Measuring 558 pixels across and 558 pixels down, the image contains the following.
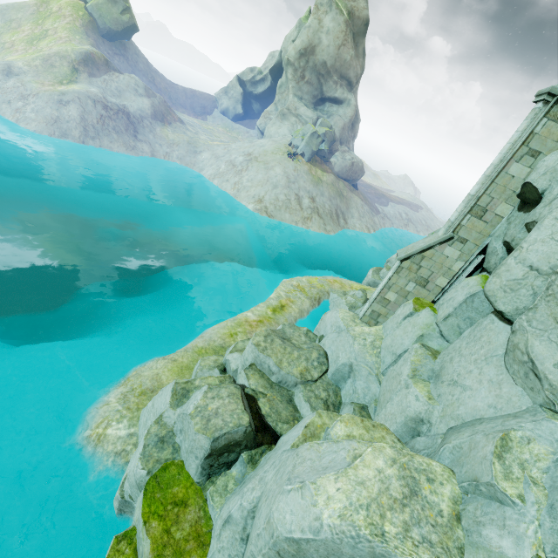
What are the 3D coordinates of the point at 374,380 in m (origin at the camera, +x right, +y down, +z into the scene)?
(3.54, 3.77, 10.34)

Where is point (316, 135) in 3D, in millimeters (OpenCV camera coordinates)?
(5342, -20675, 40219)

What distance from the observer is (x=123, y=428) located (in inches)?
428

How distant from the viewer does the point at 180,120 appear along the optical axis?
1785 inches

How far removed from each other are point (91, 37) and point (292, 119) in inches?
1345

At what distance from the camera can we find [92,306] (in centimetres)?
1905

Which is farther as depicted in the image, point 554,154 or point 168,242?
point 168,242

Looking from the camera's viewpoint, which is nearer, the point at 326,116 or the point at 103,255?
the point at 103,255

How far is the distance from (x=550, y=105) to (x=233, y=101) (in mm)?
61463

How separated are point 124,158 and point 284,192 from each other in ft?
65.8

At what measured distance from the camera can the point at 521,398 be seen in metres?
5.43

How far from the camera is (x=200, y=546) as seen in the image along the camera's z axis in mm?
6801

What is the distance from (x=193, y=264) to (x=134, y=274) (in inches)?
205

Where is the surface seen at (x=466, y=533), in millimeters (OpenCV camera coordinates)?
(2969, 4035, 4430)

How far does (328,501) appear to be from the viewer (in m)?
4.41

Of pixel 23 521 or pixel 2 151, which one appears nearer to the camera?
pixel 23 521

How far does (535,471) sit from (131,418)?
12.3 m

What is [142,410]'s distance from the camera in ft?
37.5

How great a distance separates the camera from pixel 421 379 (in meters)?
7.86

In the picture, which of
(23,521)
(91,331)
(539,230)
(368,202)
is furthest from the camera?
(368,202)

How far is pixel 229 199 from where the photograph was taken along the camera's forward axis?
3631 cm

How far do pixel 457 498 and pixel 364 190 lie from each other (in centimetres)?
6061

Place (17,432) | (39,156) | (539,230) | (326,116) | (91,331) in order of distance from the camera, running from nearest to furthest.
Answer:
(539,230)
(17,432)
(91,331)
(39,156)
(326,116)
